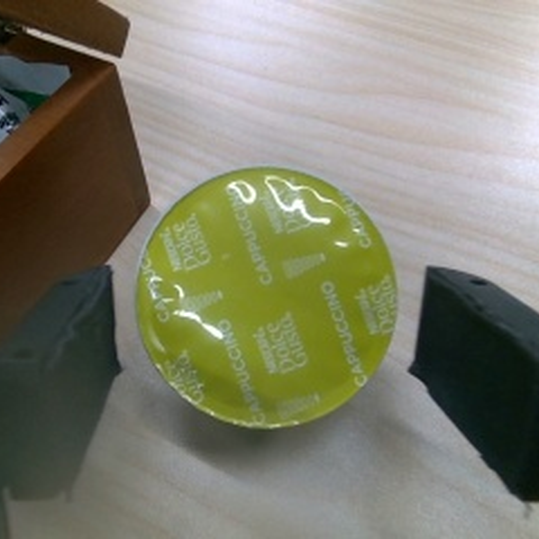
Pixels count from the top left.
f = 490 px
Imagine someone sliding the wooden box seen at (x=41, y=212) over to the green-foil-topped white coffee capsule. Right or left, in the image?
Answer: Right.
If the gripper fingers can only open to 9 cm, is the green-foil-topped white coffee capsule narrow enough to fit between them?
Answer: Yes.
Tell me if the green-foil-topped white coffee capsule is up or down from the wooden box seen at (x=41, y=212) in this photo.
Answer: Down.
